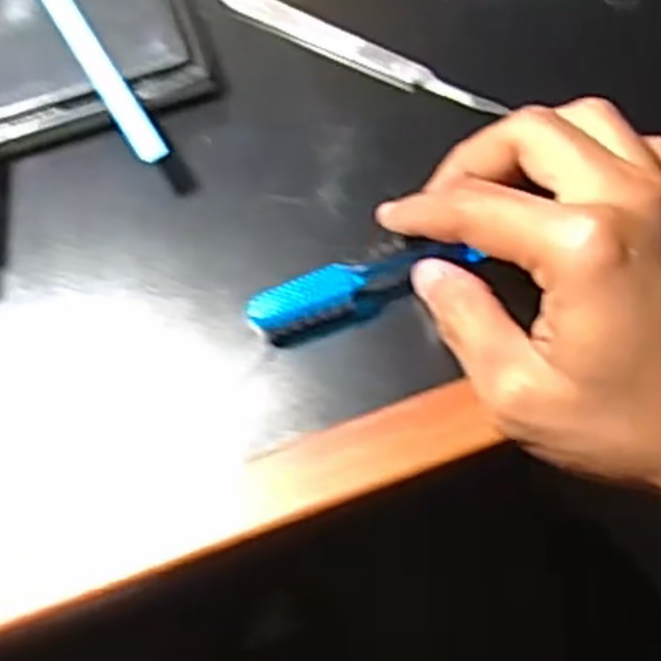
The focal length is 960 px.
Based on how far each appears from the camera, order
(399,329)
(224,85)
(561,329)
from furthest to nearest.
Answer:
(224,85), (399,329), (561,329)

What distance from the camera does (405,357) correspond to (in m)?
0.349

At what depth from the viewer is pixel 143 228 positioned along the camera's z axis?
14.32 inches

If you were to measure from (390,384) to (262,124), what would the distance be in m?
0.116

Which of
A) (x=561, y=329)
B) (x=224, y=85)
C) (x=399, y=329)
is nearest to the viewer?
(x=561, y=329)

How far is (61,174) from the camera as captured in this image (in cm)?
37.1

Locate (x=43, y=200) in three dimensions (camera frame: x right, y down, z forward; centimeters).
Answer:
(-10.8, -5.0, 36.8)

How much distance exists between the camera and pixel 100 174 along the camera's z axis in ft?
1.217

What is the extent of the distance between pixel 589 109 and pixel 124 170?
6.95 inches

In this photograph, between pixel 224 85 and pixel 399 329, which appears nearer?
pixel 399 329

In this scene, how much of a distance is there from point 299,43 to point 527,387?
18.1 cm

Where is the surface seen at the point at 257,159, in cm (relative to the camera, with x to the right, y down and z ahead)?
(-2.8, -6.7, 37.2)

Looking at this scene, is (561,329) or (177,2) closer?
(561,329)

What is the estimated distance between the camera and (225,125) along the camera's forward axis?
37.7 cm

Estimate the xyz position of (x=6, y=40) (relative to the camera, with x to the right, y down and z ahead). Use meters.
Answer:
(-0.125, -0.113, 0.374)

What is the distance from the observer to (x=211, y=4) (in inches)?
15.48

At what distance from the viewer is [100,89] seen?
360mm

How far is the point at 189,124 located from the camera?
1.241 ft

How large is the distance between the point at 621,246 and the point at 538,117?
0.213ft

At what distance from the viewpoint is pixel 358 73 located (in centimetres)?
37.9

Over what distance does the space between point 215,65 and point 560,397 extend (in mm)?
198

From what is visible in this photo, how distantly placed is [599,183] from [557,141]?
0.021 metres

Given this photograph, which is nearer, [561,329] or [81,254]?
[561,329]
